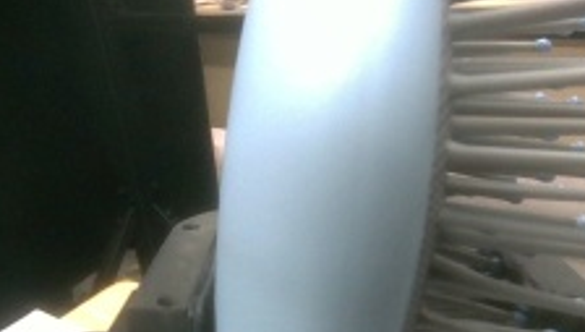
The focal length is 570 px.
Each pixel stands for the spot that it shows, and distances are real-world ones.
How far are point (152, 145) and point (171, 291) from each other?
1.398 metres

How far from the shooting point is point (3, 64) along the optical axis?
4.114 ft

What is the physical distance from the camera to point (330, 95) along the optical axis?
5.7 centimetres

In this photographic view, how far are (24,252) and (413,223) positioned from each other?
1.437 metres

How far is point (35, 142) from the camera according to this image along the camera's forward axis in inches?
52.23

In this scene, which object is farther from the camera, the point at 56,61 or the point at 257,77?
the point at 56,61

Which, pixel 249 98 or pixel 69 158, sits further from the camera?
pixel 69 158

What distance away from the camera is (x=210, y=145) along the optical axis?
1.379m

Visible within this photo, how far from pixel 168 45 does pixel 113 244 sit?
527 millimetres

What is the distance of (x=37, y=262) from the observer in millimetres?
1357

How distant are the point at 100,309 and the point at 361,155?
1.790 feet

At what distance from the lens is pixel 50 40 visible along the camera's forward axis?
1.335 m

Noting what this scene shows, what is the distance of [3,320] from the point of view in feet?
4.264

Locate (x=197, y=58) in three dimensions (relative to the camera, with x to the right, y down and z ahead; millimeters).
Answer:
(-212, -236, 1291)

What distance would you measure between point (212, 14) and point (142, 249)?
0.672 metres

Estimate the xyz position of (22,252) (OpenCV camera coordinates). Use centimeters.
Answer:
(-63.6, 20.4, 132.3)

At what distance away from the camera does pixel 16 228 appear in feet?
4.299

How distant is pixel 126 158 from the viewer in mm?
1431

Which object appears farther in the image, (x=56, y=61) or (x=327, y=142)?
(x=56, y=61)

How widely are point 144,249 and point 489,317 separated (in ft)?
5.024

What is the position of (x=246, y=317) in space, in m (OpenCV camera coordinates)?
(-0.005, 0.017, 0.063)
